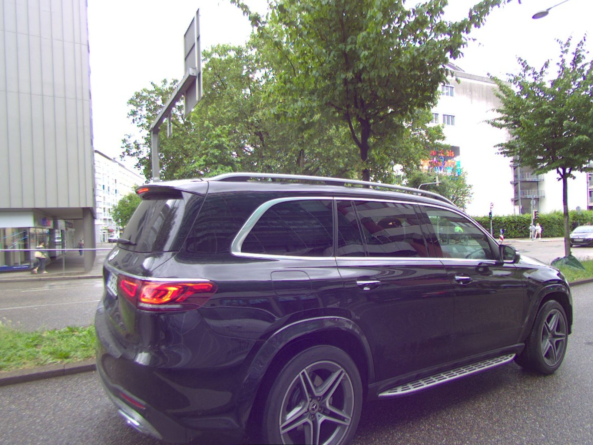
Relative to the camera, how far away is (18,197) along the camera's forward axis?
1876cm

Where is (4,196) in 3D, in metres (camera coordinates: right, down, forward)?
(-15.38, -1.30, 18.48)

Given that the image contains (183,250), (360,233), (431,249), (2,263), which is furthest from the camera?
(2,263)

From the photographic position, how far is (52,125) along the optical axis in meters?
19.7

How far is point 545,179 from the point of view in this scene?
6792 cm

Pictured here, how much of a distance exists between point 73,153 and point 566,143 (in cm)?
2252

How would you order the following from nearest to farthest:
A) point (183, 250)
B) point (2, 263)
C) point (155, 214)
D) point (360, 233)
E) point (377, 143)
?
point (183, 250) → point (155, 214) → point (360, 233) → point (377, 143) → point (2, 263)

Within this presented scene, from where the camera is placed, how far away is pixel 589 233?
27.7 m

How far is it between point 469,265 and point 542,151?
11.2 meters

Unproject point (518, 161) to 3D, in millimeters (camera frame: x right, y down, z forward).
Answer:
(7429, -1969, 12666)

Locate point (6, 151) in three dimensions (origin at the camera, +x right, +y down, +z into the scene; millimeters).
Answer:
(-15354, -3603, 18556)

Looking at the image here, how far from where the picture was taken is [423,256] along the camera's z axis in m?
3.05

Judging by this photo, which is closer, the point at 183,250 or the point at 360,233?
the point at 183,250

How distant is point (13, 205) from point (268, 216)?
22723mm

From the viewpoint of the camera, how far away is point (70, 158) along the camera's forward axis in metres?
20.0

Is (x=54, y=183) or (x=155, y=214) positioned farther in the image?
(x=54, y=183)

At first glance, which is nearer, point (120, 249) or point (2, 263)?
point (120, 249)

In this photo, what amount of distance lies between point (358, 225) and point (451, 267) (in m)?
1.06

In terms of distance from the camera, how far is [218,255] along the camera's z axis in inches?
85.2

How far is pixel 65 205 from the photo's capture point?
2257cm

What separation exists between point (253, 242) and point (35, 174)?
22120 millimetres

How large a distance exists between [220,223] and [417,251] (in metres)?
1.75

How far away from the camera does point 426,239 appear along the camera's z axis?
3.06 m
